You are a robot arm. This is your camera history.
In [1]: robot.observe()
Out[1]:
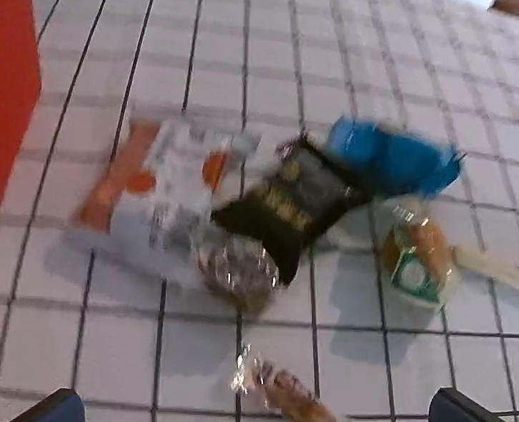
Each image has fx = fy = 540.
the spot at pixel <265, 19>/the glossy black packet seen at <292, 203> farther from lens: the spot at pixel <265, 19>
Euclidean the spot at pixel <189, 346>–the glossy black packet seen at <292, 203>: 8.8 centimetres
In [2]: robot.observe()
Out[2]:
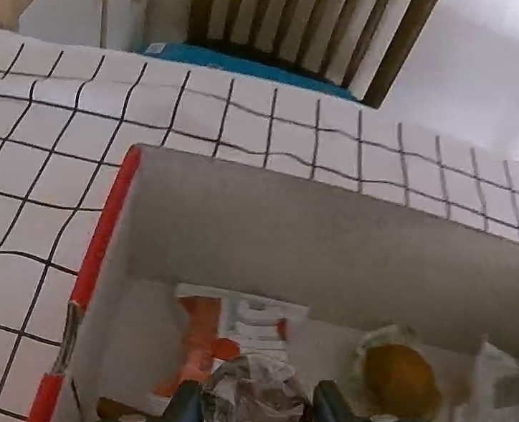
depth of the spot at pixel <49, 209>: 32.6 centimetres
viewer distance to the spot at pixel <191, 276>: 30.0 centimetres
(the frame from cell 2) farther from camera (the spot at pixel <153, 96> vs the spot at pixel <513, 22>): the spot at pixel <513, 22>
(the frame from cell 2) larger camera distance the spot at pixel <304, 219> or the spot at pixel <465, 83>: the spot at pixel <465, 83>
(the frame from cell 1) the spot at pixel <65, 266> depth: 25.5 centimetres
